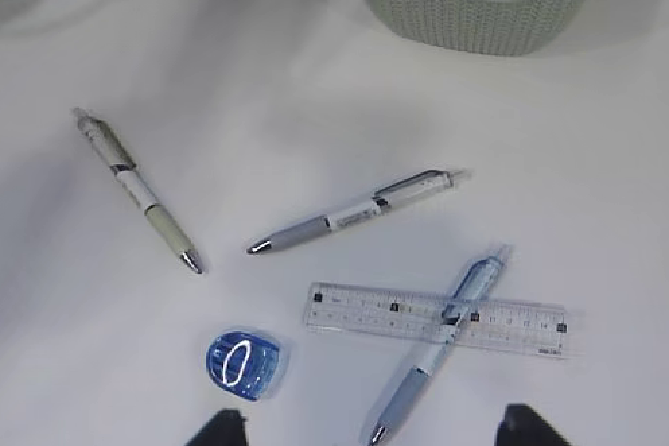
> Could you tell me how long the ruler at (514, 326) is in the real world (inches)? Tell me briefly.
The span of the ruler at (514, 326) along its longest direction is 6.4 inches.
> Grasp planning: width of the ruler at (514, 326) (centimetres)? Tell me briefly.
In reality, the ruler at (514, 326) is 2.9 centimetres wide.
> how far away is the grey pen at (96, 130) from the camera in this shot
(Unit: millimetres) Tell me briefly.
The grey pen at (96, 130) sits 447 millimetres from the camera.
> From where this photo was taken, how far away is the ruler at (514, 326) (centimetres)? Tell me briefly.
In this image, the depth of the ruler at (514, 326) is roughly 39.4 centimetres.
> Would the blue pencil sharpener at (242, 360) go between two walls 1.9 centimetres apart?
No
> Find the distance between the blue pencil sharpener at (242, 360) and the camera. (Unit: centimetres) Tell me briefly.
The blue pencil sharpener at (242, 360) appears at a camera distance of 39.3 centimetres.
